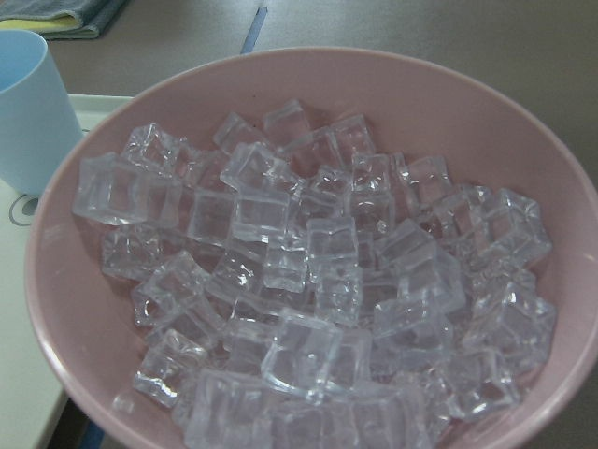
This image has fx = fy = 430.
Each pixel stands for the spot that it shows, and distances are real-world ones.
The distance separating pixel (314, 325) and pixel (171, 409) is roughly 6 centimeters.
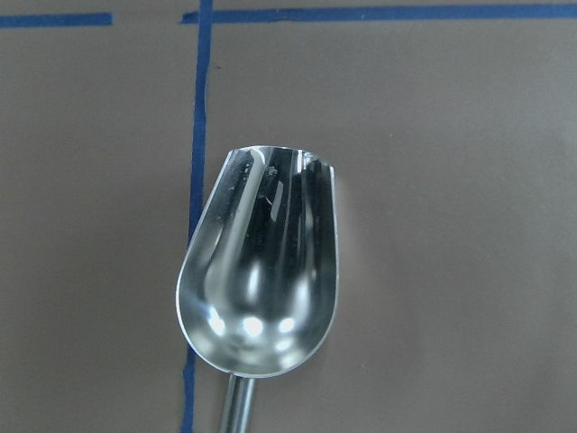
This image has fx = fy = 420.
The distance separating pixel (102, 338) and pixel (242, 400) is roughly 11 centimeters.
